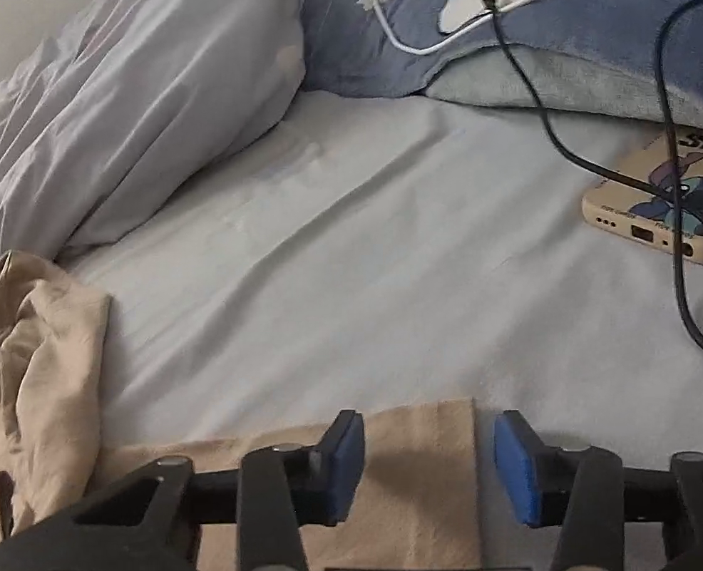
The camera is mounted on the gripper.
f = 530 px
* **sensor-to-spot at (137, 262) distance:** 0.409 m
* **the phone at (640, 212) distance to camera:** 0.204 m
* **lens-to-beige garment at (6, 402) distance:** 0.274 m
* **depth at the spot at (670, 383):** 0.146 m
* **the spot at (478, 336) distance from lens:** 0.198 m
* **farther from viewpoint the puffy white duvet at (78, 117) vs the smooth grey sheet at (398, 259):** the puffy white duvet
* **sensor-to-spot at (18, 45) distance:** 0.969 m
* **range the phone at (640, 212) to the beige garment at (6, 402):** 0.361 m
